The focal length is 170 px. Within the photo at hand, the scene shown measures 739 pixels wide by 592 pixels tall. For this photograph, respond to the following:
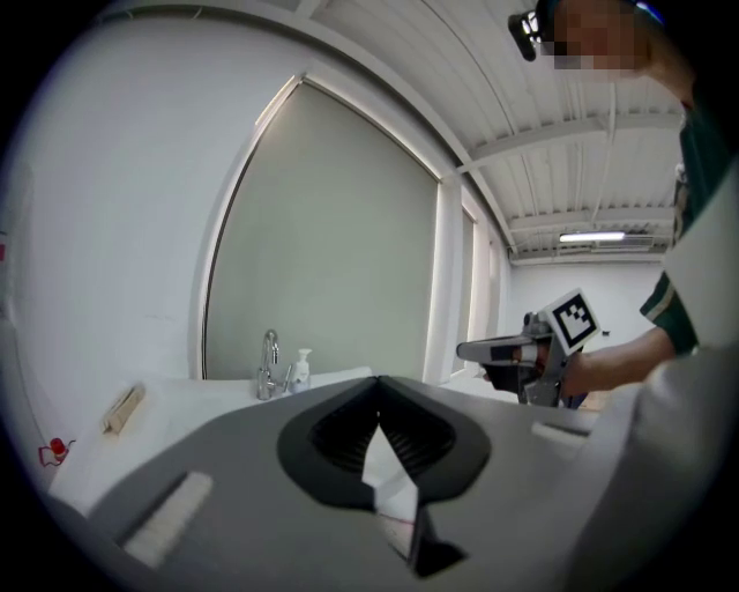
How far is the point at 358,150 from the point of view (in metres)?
0.94

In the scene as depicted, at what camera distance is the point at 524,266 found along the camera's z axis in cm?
313.1

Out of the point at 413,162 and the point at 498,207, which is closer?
the point at 413,162

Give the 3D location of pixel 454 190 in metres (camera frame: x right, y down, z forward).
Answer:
(0.825, -1.049, 1.494)

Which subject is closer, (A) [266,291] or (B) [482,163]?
(A) [266,291]

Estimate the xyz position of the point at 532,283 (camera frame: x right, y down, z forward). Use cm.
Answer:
(348.2, -23.9, 297.2)

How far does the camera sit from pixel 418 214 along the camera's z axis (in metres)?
1.34

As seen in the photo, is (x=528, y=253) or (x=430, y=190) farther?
(x=528, y=253)

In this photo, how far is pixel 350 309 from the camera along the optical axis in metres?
0.94

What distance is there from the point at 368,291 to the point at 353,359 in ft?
1.31

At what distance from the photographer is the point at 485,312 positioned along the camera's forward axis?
2017 mm

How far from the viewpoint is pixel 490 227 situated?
2.19 m

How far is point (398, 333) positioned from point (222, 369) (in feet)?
3.40

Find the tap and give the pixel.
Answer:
(270, 361)

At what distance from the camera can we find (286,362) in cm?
72.0

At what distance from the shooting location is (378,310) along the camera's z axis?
1.07 m

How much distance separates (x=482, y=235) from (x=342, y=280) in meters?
2.22

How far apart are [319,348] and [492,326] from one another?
111.14 inches
